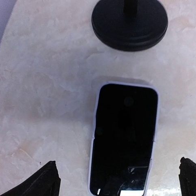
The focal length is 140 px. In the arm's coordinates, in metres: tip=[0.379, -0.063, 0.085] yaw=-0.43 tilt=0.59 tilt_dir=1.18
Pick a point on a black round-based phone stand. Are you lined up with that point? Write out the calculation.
Black round-based phone stand: at (129, 22)
Going straight down, the gripper lands at: (120, 149)
Gap right in the image ~ 0.016 m
Gap up in the image ~ 0.161 m
Image right, in the arm's axes = (cos(yaw), sin(yaw)) = (cos(-0.43), sin(-0.43)) = (0.909, -0.417)
Image up, in the arm's axes = (-sin(yaw), cos(yaw)) = (0.417, 0.909)
Move = gap right * image right + gap up * image up = 0.016 * (0.909, -0.417) + 0.161 * (0.417, 0.909) = (0.082, 0.140) m
Goal = tip + move = (0.379, -0.063) + (0.082, 0.140) = (0.461, 0.077) m
Length of the move = sqrt(0.082**2 + 0.140**2) = 0.162 m
Lined up (within 0.02 m)? 0.162 >= 0.02, so no
